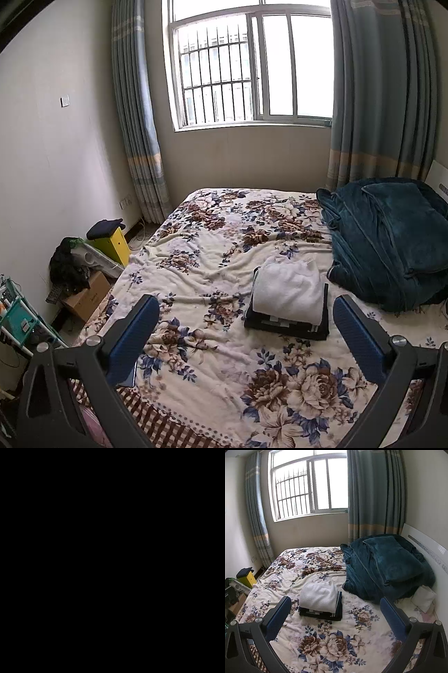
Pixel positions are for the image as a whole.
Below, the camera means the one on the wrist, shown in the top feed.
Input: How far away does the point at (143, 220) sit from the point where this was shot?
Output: 210.2 cm
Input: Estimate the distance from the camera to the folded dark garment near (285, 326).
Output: 59.2 cm
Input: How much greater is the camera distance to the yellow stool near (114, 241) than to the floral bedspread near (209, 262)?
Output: 52.7 cm
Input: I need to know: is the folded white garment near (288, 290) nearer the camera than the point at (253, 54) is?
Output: yes
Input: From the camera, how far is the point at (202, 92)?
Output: 159.2 cm
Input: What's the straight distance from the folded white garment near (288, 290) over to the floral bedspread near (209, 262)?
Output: 39.0 cm
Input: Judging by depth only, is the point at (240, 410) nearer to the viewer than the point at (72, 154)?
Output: yes
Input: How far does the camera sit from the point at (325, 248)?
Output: 89.7 cm
